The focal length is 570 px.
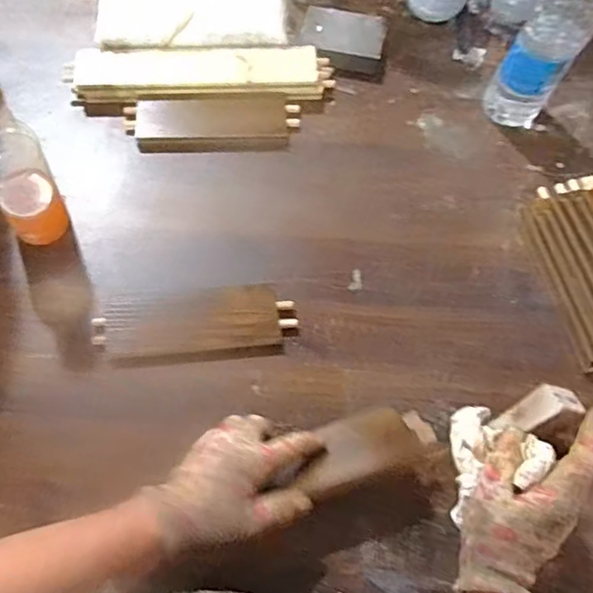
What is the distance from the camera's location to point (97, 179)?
62.8cm

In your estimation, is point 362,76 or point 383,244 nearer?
point 383,244

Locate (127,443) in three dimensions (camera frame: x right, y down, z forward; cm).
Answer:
(-16.2, 14.0, 51.4)

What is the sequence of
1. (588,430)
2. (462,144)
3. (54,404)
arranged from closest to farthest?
(588,430)
(54,404)
(462,144)

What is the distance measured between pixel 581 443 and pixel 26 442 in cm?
46.5

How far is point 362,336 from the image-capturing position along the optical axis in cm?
59.7

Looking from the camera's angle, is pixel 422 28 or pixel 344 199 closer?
pixel 344 199

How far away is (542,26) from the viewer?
630mm

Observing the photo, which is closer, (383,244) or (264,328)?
(264,328)

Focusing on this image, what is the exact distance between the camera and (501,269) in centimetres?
65.2

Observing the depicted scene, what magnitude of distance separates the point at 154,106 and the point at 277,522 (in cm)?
47.8

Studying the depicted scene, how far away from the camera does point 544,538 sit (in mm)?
434

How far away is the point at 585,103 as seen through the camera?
0.754 meters

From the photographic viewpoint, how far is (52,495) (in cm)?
48.7

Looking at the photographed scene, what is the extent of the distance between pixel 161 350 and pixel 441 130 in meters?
0.420

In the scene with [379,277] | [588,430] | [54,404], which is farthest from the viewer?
[379,277]

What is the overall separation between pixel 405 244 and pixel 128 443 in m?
0.361

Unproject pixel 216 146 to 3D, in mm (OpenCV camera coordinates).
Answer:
(-98, -174, 665)

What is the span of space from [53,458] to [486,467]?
0.375m

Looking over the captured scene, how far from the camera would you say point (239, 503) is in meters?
0.439

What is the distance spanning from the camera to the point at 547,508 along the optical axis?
0.435m

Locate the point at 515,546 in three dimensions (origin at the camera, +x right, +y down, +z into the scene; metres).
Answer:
(0.152, 0.181, 0.434)

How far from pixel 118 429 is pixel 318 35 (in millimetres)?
521
